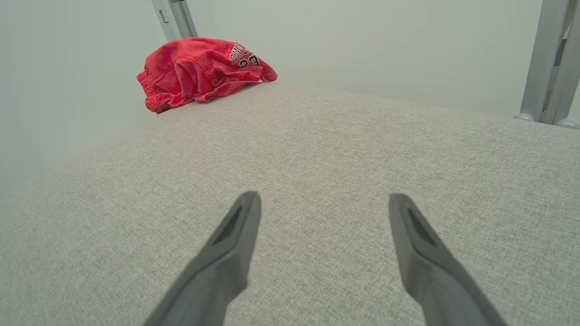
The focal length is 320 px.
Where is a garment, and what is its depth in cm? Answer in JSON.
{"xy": [200, 68], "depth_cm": 51.1}
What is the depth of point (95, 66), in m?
0.861
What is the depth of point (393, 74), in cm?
71.8
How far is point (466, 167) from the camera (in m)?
0.276
